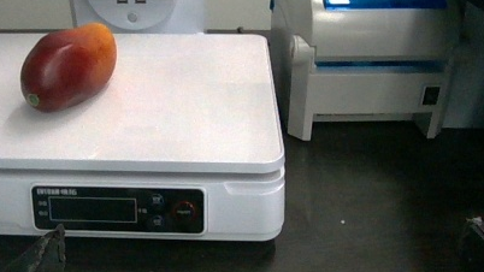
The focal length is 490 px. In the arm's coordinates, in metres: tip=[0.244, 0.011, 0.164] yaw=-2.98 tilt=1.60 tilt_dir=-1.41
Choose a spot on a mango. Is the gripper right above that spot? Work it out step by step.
Mango: pixel (68, 68)
Going straight down, the gripper lands: below the image
Gap right in the image ≈ -0.134 m
Gap up in the image ≈ 0.299 m
Image right, in the arm's axes = (cos(yaw), sin(yaw)) = (cos(-2.98), sin(-2.98)) = (-0.987, -0.161)
Image up, in the arm's axes = (-sin(yaw), cos(yaw)) = (0.161, -0.987)
Move = gap right × image right + gap up × image up = -0.134 × (-0.987, -0.161) + 0.299 × (0.161, -0.987) = (0.180, -0.274) m
Goal = tip + move = (0.244, 0.011) + (0.180, -0.274) = (0.424, -0.263) m
Length of the move = √(0.180² + (-0.274)²) = 0.328 m
Lined up (within 0.02 m)? 0.328 ≥ 0.02, so no
